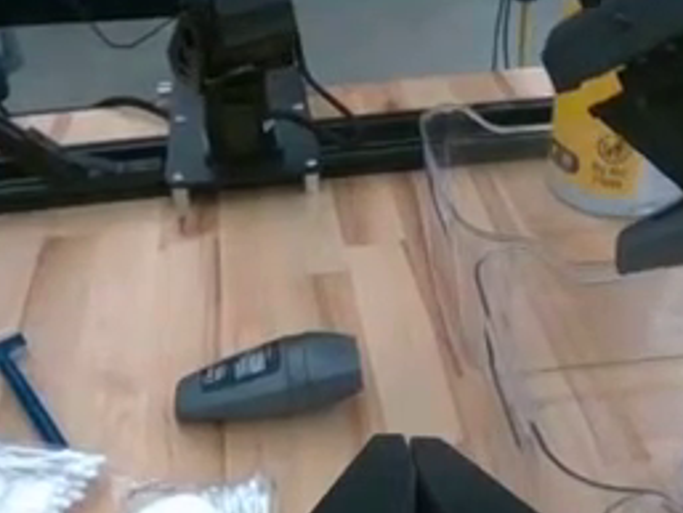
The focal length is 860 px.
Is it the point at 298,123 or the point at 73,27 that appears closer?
the point at 298,123

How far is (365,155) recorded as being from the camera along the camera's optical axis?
727mm

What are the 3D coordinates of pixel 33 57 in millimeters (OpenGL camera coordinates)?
(-903, 580, -2556)

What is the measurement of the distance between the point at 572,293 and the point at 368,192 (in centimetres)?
19.6

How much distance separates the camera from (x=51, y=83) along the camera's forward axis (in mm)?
2414

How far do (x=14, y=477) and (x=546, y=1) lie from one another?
1090 mm

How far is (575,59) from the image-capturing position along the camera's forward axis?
0.28m

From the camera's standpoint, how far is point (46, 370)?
1.777ft

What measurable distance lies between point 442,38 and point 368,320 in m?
2.61

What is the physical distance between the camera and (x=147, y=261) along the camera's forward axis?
0.64 metres

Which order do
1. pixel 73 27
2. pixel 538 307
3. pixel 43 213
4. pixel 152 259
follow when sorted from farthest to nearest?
pixel 73 27, pixel 43 213, pixel 152 259, pixel 538 307

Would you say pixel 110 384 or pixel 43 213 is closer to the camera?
pixel 110 384

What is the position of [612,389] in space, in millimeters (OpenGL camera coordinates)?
(161, -79, -506)

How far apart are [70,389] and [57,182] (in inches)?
9.19

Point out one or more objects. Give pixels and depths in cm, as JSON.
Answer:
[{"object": "bin", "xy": [641, 410], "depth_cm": 49.1}]

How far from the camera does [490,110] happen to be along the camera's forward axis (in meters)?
0.78

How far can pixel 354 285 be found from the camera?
23.74 inches

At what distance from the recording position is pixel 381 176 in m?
0.73
